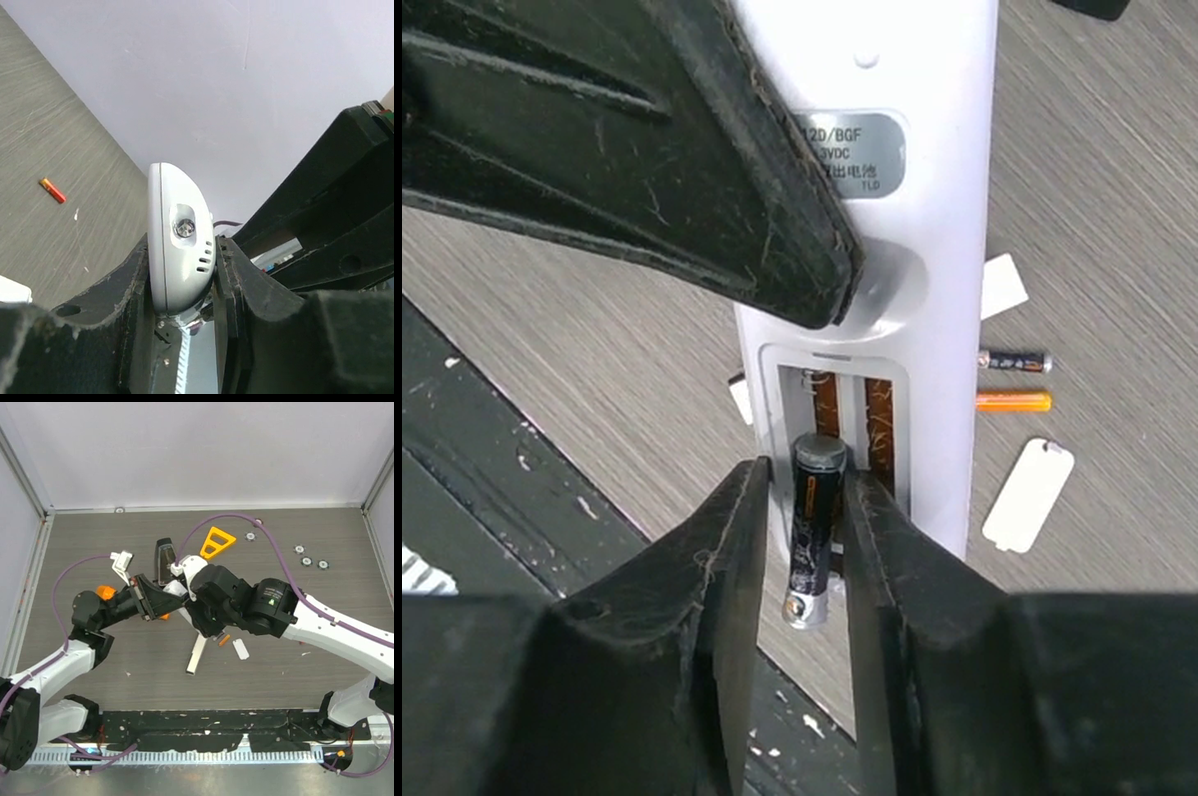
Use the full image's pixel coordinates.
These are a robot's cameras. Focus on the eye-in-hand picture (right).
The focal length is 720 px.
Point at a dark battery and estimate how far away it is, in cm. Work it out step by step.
Location: (813, 529)
Opposite edges: (810, 628), (821, 434)
Size in pixels = sqrt((821 - 810)^2 + (628 - 434)^2) = 194 px
Real size: about 4.1 cm
Distance from the camera = focal length * real size / size in pixels = 720 * 4.1 / 194 = 15.2 cm
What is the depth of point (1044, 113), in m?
0.360
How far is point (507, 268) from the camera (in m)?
0.384
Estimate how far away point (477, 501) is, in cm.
40.0
